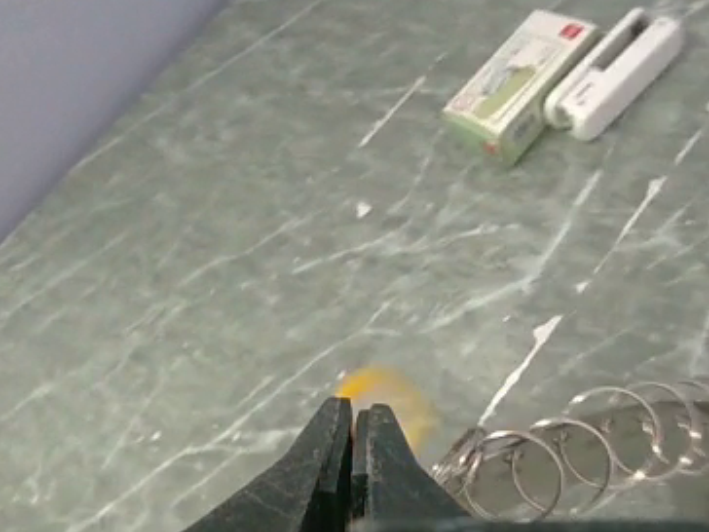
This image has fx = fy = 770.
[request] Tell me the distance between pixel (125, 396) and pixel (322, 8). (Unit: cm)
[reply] 40.0 centimetres
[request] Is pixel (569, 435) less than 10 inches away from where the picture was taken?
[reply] No
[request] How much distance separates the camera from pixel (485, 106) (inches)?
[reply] It's about 21.1 inches away.
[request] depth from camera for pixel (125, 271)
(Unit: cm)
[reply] About 64.6 centimetres.
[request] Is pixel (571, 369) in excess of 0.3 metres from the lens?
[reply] Yes
